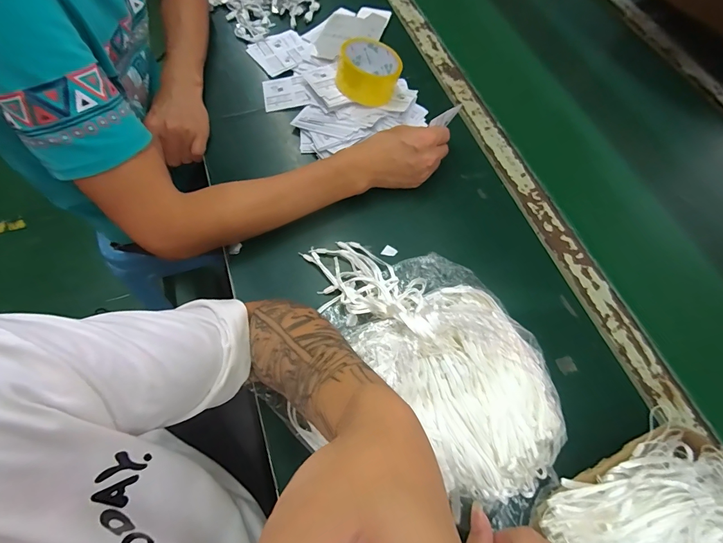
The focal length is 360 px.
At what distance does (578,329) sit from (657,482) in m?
0.16

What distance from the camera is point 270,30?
2.139 feet

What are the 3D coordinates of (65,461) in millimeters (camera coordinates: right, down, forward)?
(-163, 105, 202)

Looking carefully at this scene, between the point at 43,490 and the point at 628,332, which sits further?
the point at 628,332

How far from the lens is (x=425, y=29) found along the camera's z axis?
668mm

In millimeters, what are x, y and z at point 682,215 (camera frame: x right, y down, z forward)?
(706, -122, 801)

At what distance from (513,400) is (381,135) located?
0.35 meters

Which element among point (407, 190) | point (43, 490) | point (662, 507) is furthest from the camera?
point (407, 190)

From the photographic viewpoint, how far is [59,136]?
1.100ft

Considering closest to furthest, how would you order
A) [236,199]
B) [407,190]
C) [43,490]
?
[43,490] < [236,199] < [407,190]

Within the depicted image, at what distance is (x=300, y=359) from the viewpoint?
25.5 centimetres

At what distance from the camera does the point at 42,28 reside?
0.30 m

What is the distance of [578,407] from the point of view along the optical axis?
394mm

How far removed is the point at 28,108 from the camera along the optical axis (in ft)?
1.04

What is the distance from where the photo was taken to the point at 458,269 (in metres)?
0.43

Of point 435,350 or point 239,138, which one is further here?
point 239,138

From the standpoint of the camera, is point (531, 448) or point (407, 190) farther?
point (407, 190)

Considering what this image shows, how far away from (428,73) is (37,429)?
66.4 cm

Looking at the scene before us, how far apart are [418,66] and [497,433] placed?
0.58 metres

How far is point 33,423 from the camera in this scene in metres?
0.18

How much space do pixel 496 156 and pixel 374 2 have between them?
0.41 m

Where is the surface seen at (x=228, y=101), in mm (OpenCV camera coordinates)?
(-214, -272, 587)

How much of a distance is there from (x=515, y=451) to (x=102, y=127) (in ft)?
1.65
